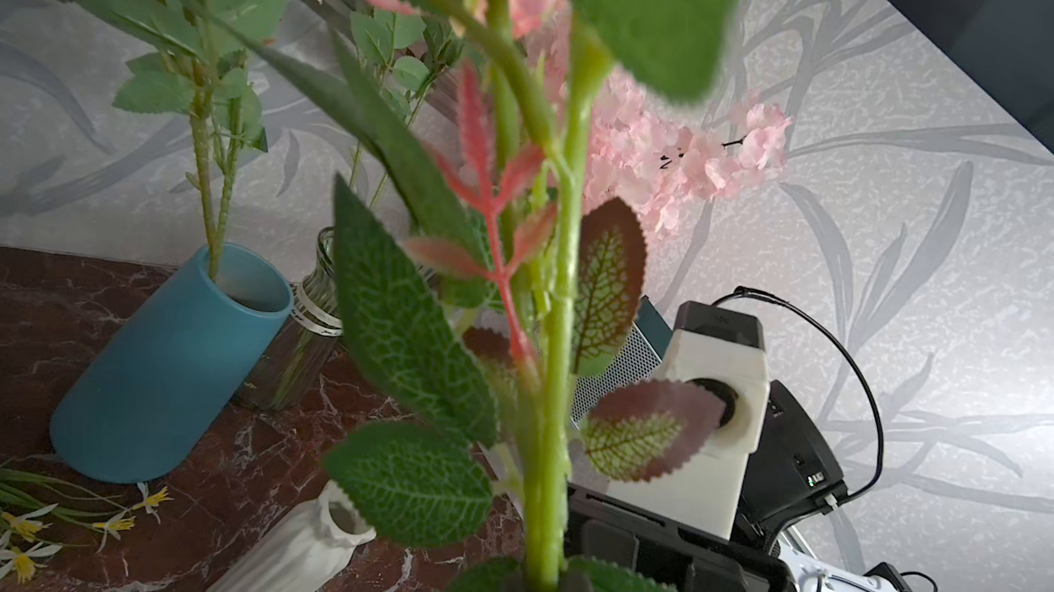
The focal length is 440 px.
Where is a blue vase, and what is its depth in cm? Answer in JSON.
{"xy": [149, 396], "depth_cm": 34.1}
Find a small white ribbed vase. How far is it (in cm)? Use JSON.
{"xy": [297, 557], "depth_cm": 32.5}
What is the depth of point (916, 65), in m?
0.647
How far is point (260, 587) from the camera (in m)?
0.339
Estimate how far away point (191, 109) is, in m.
0.220
